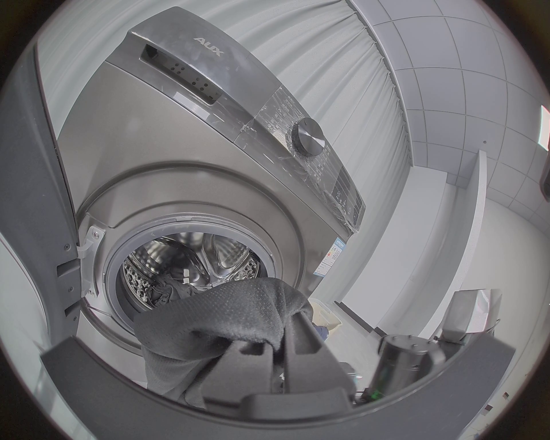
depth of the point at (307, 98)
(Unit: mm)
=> Around 724 mm.
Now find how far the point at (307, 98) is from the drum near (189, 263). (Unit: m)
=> About 1.058 m apart.
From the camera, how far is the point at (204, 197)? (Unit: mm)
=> I'd estimate 183 mm.
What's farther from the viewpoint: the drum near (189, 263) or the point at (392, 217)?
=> The point at (392, 217) is the more distant one.
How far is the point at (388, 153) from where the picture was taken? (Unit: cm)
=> Roughly 141.0 cm.
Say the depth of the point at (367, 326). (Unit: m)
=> 1.689 m.
